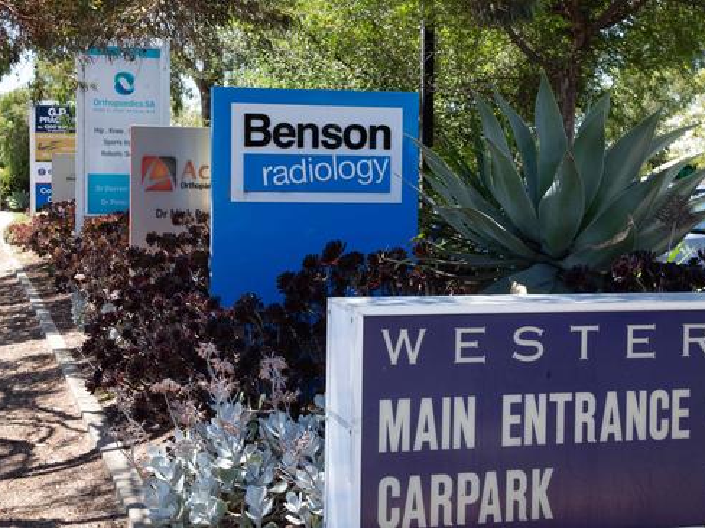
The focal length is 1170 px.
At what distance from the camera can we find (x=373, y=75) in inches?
496

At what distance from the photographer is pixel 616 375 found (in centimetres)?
383

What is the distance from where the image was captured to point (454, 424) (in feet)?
12.2

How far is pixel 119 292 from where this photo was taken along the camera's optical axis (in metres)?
9.93

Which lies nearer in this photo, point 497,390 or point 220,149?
point 497,390

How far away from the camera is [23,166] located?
190ft

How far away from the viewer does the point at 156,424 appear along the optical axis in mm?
7503

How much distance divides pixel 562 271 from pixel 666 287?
0.70 meters

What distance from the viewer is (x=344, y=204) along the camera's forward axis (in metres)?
7.55

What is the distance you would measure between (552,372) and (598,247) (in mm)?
2229

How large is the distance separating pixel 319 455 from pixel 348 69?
7.98 metres

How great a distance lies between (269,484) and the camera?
5308 mm

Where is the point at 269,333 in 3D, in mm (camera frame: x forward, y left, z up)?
(6762, 479, -404)

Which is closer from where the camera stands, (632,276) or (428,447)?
(428,447)

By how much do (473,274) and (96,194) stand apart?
34.8 feet

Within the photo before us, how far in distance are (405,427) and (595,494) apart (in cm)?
68

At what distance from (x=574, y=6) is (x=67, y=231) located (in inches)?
396

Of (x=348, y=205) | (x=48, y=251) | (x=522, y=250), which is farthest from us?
(x=48, y=251)

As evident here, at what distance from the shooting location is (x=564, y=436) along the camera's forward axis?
380cm

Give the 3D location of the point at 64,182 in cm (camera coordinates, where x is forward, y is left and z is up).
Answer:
(2343, 575, 163)

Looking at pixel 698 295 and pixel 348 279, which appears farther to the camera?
pixel 348 279

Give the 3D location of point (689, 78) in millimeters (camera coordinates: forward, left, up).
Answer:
(14223, -4105, 2259)

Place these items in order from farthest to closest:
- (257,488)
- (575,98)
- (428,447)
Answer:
1. (575,98)
2. (257,488)
3. (428,447)
